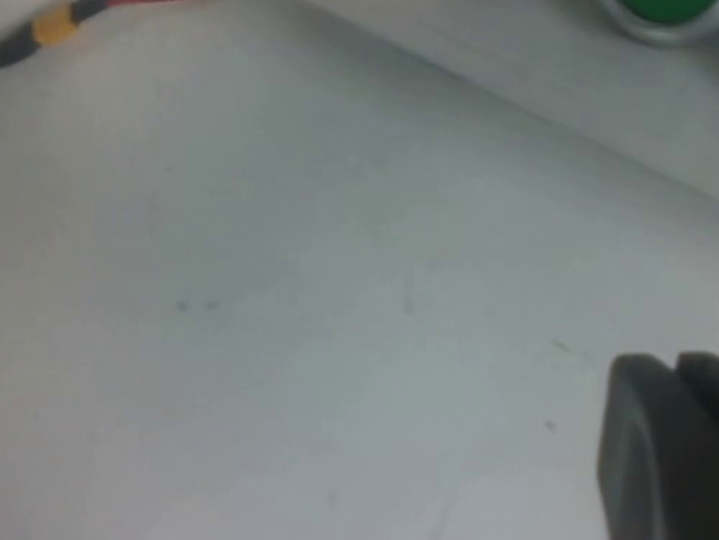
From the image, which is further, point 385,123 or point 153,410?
point 153,410

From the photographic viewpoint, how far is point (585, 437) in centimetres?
27.0

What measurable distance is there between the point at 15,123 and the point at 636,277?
219 millimetres

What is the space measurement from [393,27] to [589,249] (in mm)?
100

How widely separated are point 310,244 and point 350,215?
0.66 inches

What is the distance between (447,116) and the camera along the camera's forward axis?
0.270m

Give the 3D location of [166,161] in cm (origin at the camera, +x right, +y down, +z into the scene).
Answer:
(-6.6, -3.8, 29.5)

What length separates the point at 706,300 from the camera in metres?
0.258

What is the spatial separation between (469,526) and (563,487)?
3.3 cm

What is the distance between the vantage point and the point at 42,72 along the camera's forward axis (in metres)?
0.304

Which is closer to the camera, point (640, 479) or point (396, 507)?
point (640, 479)

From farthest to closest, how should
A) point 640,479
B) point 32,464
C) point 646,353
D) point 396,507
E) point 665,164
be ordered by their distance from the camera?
point 32,464, point 396,507, point 646,353, point 665,164, point 640,479

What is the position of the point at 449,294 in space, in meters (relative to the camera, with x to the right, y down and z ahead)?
(0.028, 0.008, 0.276)

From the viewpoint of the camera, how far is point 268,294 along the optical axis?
29.2cm

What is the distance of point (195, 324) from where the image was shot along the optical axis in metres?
0.300

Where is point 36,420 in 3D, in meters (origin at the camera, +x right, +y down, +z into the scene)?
(-0.120, 0.056, 0.321)

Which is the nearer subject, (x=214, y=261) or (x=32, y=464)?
(x=214, y=261)

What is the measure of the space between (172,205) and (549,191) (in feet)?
0.414

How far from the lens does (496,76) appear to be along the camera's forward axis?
0.202 metres

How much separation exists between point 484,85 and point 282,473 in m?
0.157

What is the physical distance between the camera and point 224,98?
28.8 cm

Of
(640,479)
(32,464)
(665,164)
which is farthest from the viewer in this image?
(32,464)

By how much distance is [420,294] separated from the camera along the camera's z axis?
0.278 m
